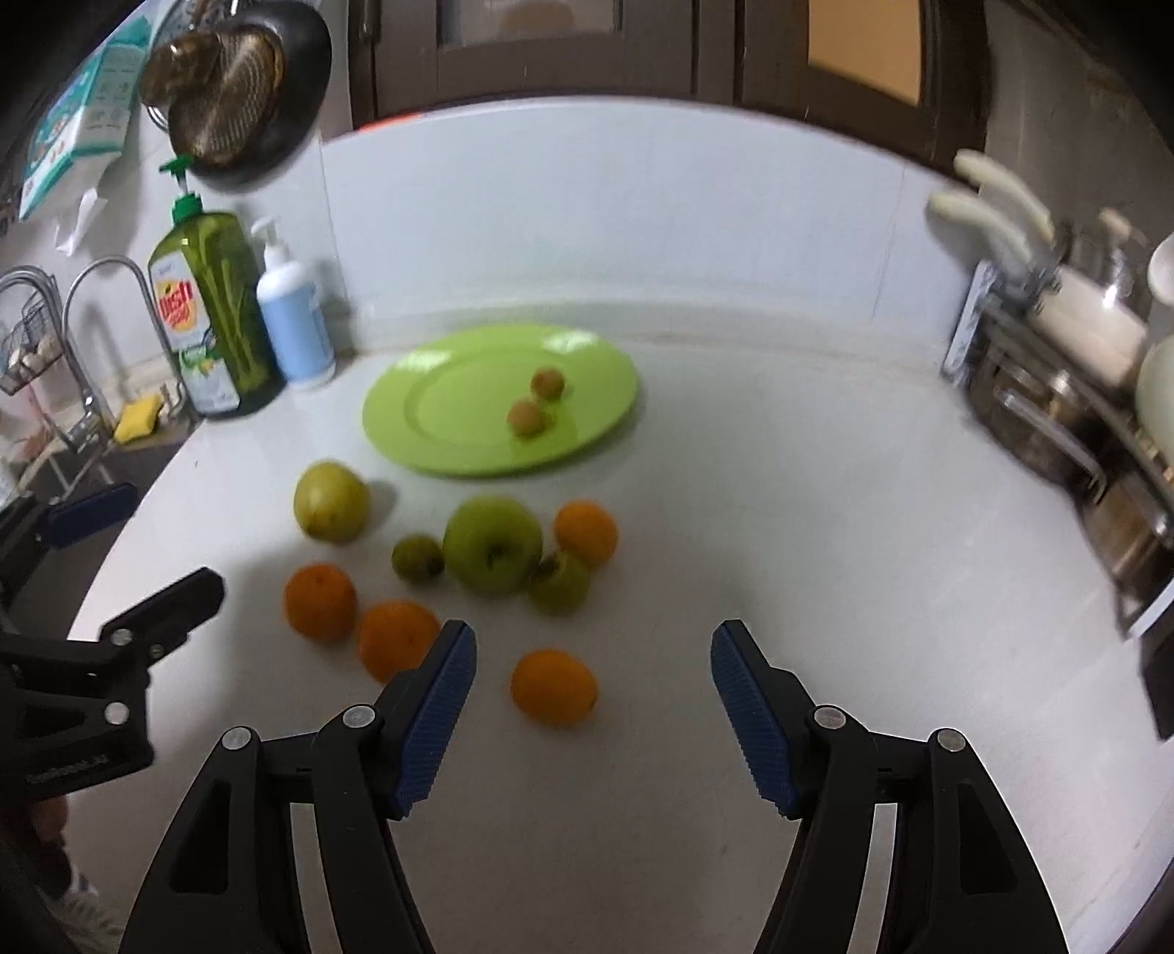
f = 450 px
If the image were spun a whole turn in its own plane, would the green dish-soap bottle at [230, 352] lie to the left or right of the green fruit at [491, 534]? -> Left.
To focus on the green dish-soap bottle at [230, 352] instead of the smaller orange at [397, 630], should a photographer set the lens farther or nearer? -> Farther.
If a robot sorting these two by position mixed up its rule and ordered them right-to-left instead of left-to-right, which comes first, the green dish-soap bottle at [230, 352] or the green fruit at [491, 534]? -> The green fruit.
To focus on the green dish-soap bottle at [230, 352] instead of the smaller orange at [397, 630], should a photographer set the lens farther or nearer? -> Farther.
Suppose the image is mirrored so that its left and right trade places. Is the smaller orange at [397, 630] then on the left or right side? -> Right.
